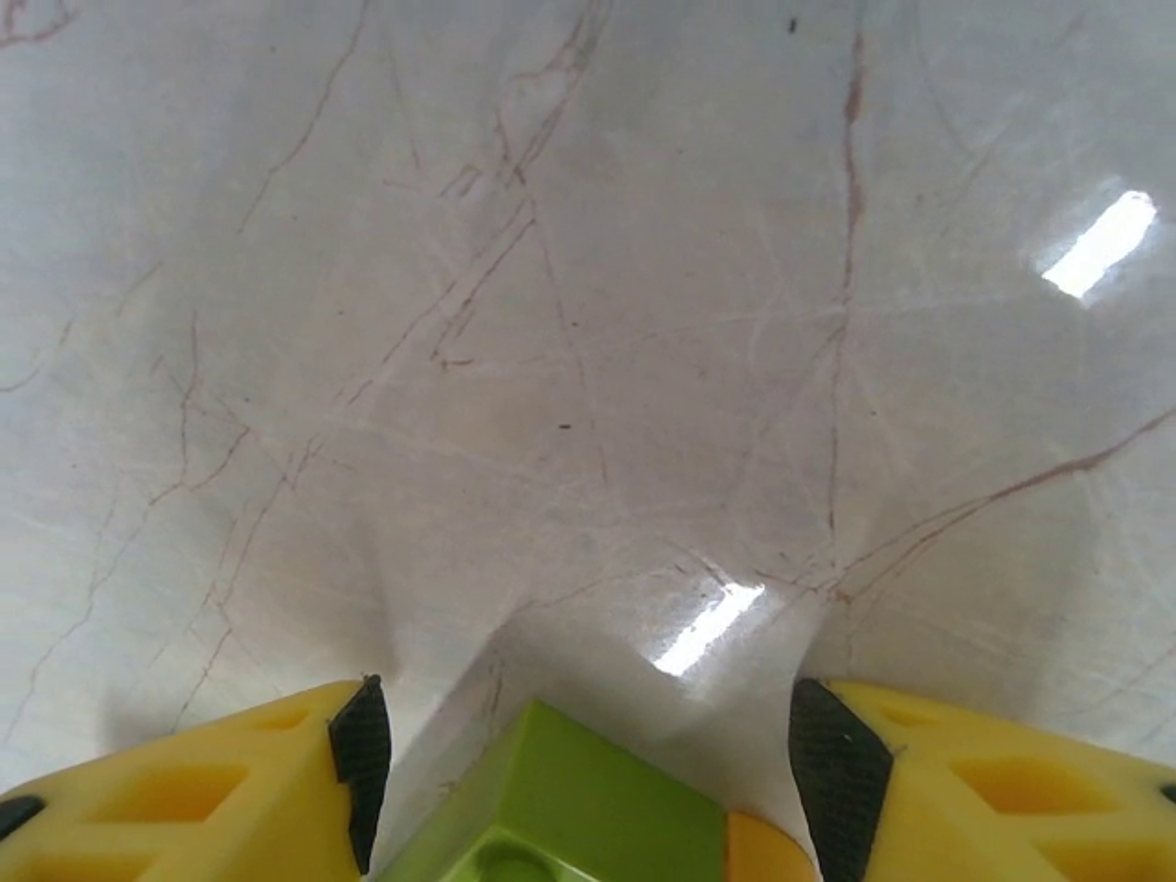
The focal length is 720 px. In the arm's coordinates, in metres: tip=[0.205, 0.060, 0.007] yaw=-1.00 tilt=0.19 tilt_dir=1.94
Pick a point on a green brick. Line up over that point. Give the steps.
Green brick: at (557, 807)
Spot straight below the gripper: (591, 715)
Offset right in the picture ≈ -0.001 m
Offset up in the picture ≈ -0.004 m
Picture right, in the arm's axes = (cos(yaw), sin(yaw)) = (cos(-1.00), sin(-1.00)) = (0.540, -0.841)
Picture up, in the arm's axes = (-sin(yaw), cos(yaw)) = (0.841, 0.540)
Move = offset right × picture right + offset up × picture up = -0.001 × (0.540, -0.841) + (-0.004) × (0.841, 0.540) = (-0.004, -0.001) m
New position = tip + move = (0.205, 0.060) + (-0.004, -0.001) = (0.201, 0.059) m
Distance to move = √((-0.004)² + (-0.001)²) = 0.004 m
Lined up to begin with (within 0.02 m)? 0.004 < 0.02, so yes
